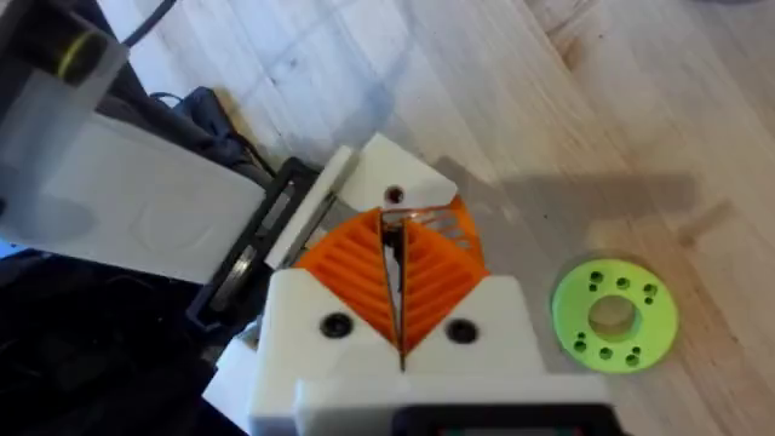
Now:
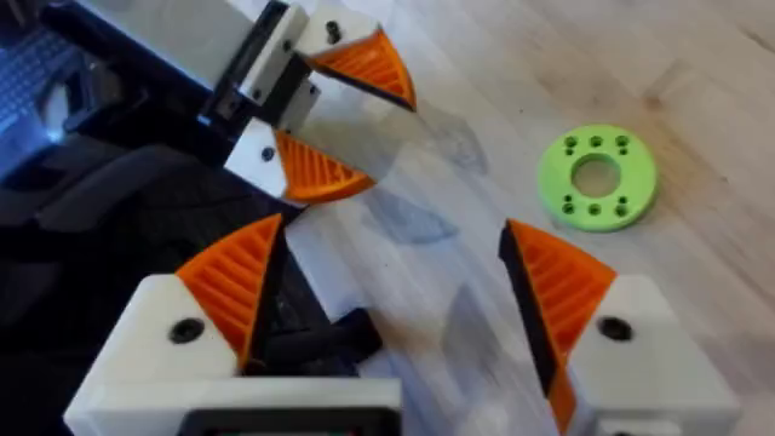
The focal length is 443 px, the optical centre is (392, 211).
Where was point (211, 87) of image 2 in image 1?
[205, 279]
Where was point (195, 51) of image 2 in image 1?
[183, 249]
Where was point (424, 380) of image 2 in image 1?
out of view
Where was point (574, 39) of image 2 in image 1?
[620, 144]
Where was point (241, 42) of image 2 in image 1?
[243, 217]
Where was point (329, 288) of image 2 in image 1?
hidden
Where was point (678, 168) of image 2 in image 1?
[694, 318]
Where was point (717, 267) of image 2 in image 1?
[705, 418]
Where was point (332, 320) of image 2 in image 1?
hidden
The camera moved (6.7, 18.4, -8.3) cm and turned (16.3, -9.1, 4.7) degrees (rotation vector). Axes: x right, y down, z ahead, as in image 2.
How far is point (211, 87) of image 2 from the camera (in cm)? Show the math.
In image 1: (205, 279)
Lens distortion: small
With the camera's turn undone = (205, 279) rotated by (-16.3, 9.1, -4.7) degrees = (282, 424)
Parallax in y = 424 - 87 = 337 px
Pixels from centre = 424 - 211 = 213 px
Depth = (focal length × move down - pixels from centre × move ahead) / parallax = (443 × 18.4 - 213 × (-8.3)) / 337 = (8151.2 - (-1767.9)) / 337 = 9919.1 / 337 = 29.4 cm
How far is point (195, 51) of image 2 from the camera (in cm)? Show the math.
In image 1: (183, 249)
Lens distortion: small
With the camera's turn undone = (183, 249) rotated by (-16.3, 9.1, -4.7) degrees = (262, 391)
Parallax in y = 391 - 51 = 340 px
Pixels from centre = 391 - 211 = 180 px
Depth = (focal length × move down - pixels from centre × move ahead) / parallax = (443 × 18.4 - 180 × (-8.3)) / 340 = (8151.2 - (-1494)) / 340 = 9645.2 / 340 = 28.4 cm
